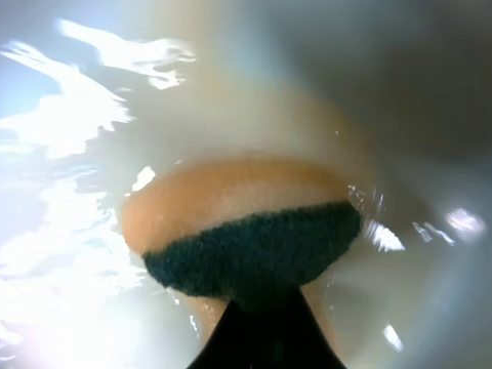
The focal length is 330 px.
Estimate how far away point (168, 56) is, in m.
0.074
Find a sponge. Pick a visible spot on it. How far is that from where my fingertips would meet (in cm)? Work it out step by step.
Where the fingertips would meet: pixel (267, 303), depth ≈ 9.5 cm
Sponge: pixel (248, 246), depth ≈ 8.9 cm
Forward = object depth - fingertip depth = 8.9 - 9.5 = -0.6 cm
Right of the fingertips ≈ -0.5 cm
Down from the fingertips ≈ -1.7 cm
Distance = √(forward² + right² + down²) = √((-0.6)² + (-0.5)² + (-1.7)²) = 1.9 cm
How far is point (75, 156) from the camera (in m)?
0.082
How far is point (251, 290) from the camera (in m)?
0.085
